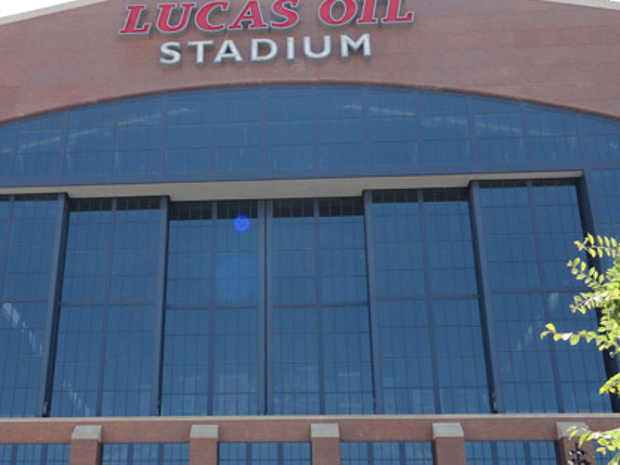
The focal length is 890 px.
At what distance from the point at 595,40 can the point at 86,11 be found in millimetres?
34578

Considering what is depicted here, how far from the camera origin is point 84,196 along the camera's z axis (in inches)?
2325

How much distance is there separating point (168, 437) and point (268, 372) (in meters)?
7.46

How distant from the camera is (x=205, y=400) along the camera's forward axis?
54.4 metres

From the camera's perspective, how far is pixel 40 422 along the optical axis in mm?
51738

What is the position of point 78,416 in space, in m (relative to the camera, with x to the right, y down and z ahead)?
(-14.10, 11.23, 53.11)

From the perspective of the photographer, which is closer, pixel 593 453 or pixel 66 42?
pixel 593 453

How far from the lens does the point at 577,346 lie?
5452 centimetres

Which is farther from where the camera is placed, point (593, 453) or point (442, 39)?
point (442, 39)

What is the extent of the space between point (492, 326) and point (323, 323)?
33.8 feet

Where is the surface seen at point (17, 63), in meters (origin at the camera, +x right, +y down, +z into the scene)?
(-20.40, -11.83, 59.98)

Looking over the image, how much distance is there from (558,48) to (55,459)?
4128 centimetres

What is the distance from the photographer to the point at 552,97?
58.9 metres

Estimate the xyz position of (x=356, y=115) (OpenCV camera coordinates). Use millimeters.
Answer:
(2995, -7748, 58768)

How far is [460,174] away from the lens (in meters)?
57.2

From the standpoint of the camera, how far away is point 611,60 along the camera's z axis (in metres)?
59.6

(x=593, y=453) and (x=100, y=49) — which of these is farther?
(x=100, y=49)

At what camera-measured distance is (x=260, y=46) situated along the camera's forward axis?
6051 cm

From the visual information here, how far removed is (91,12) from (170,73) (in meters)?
7.60

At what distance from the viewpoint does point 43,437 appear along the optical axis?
169 ft

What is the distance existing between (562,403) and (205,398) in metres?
21.0
